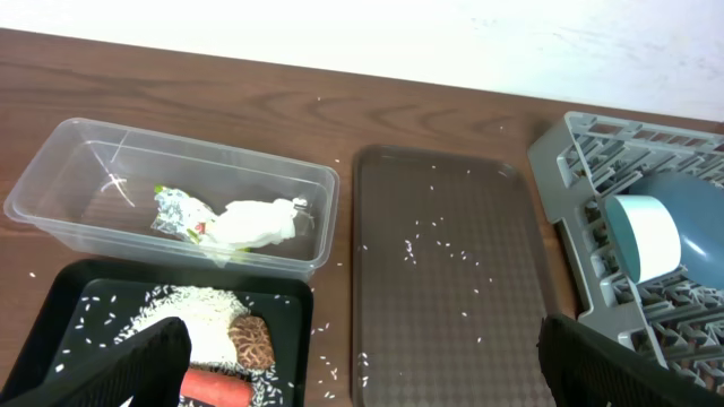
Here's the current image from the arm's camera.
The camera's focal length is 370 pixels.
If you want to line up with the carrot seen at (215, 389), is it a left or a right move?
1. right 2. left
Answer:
2.
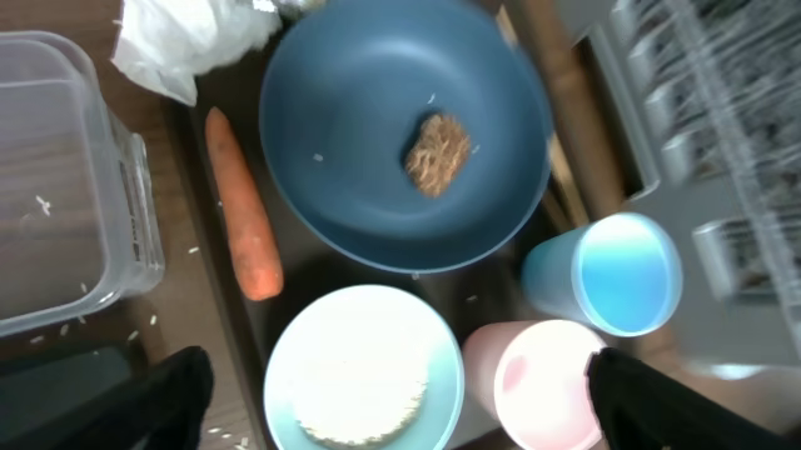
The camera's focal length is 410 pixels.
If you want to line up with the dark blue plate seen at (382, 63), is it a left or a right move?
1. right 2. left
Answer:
2.
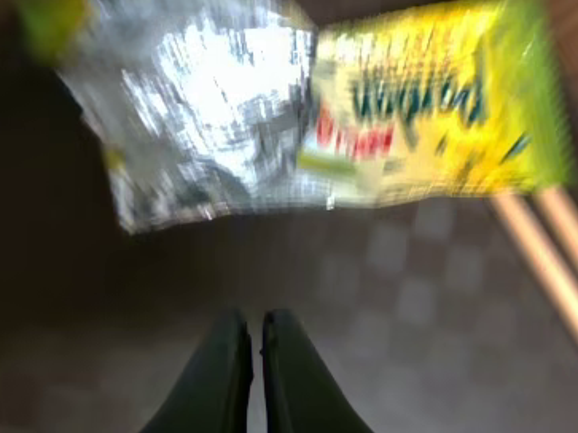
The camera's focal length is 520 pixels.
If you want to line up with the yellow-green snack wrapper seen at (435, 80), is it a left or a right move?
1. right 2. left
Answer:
1.
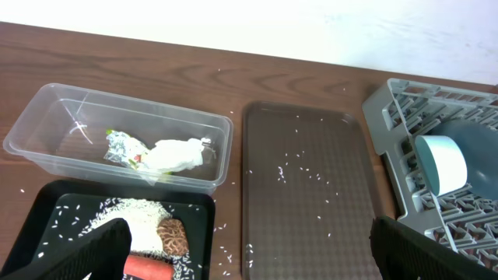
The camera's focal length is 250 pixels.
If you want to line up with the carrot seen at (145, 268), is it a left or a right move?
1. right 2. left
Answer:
2.
